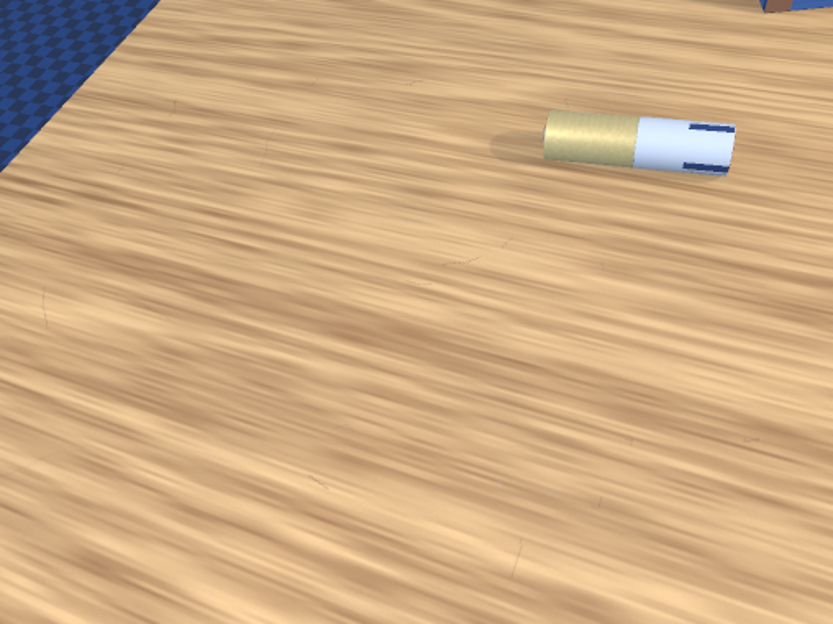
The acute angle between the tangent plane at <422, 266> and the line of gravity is 90 deg.
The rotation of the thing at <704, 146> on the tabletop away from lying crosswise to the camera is 16 deg.
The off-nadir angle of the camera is 36 deg.
